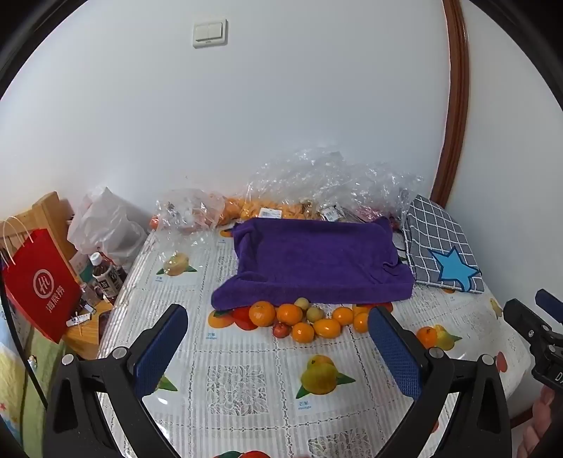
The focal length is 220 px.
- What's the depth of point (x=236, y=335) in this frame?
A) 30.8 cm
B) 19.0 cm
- A) 30.8 cm
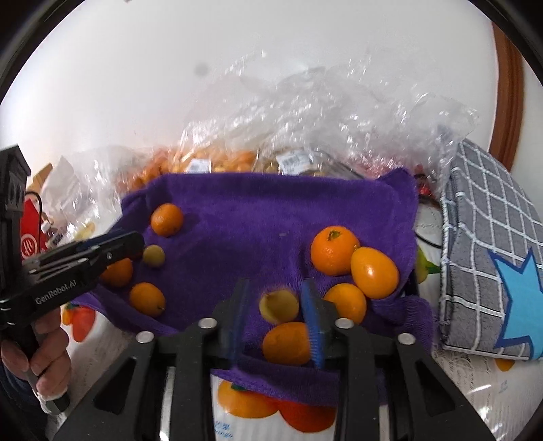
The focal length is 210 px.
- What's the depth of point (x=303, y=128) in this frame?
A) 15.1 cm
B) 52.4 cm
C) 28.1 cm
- C) 28.1 cm
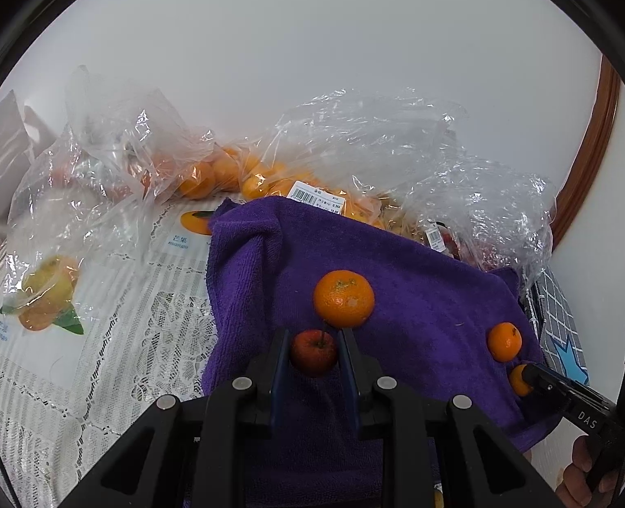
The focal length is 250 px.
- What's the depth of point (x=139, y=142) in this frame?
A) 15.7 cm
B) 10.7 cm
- A) 15.7 cm
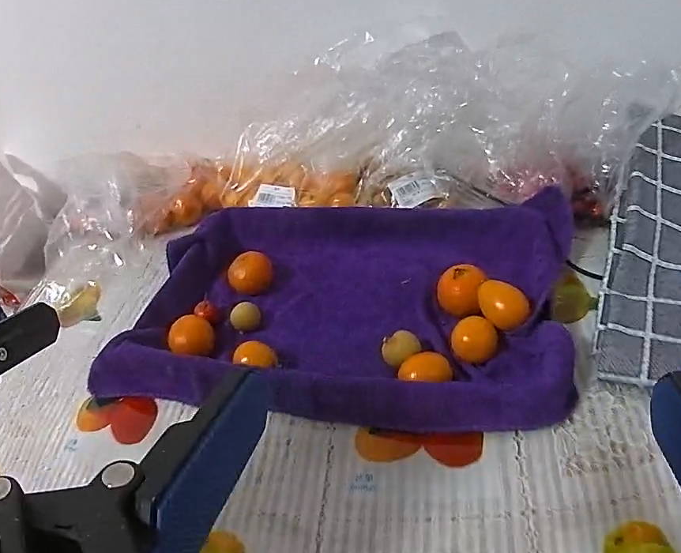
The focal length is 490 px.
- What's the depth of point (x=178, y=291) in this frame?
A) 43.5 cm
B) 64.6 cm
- A) 43.5 cm
